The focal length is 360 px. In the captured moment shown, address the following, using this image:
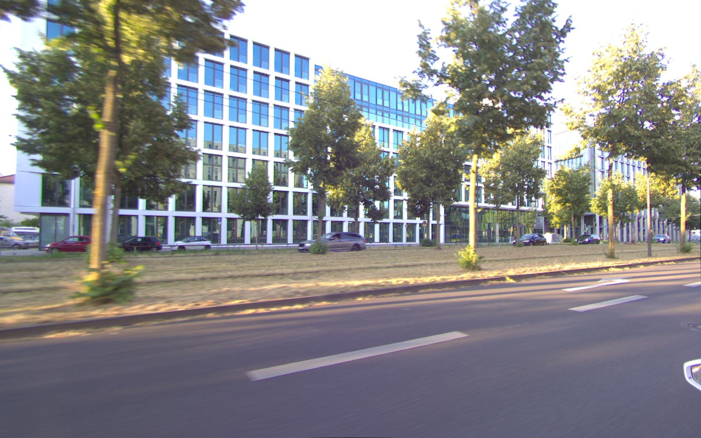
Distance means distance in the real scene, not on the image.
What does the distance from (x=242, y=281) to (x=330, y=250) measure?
12458 mm

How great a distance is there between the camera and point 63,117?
13.6 meters

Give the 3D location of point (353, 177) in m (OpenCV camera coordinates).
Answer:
(0.02, -4.13, 35.32)

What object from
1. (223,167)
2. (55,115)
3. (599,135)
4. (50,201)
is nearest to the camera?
(55,115)

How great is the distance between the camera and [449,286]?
350 inches

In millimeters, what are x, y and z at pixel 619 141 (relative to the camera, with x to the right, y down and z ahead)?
(12608, -3664, 16994)

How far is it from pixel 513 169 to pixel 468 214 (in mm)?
21378

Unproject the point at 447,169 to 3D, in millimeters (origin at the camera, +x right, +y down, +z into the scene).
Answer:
(7348, -3928, 28139)

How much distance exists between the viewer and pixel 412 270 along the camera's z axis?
11000 mm

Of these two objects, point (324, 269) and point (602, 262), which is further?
point (602, 262)

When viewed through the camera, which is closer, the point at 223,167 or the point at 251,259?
the point at 251,259

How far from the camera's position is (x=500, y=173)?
104 feet

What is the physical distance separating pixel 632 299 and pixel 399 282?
4.94m

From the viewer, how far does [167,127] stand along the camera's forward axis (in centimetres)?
1547

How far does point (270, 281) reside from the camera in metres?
8.52

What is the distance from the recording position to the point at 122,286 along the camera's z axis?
6.22 m

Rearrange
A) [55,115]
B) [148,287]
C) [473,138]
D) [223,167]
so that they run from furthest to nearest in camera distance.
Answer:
[223,167] → [55,115] → [473,138] → [148,287]

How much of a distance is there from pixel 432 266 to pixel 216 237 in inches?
1188

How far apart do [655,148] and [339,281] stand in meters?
15.8

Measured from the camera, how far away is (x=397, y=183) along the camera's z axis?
4171cm

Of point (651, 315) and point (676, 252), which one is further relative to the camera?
point (676, 252)

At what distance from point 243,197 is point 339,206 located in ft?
29.9

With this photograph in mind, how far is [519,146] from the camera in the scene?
29515mm
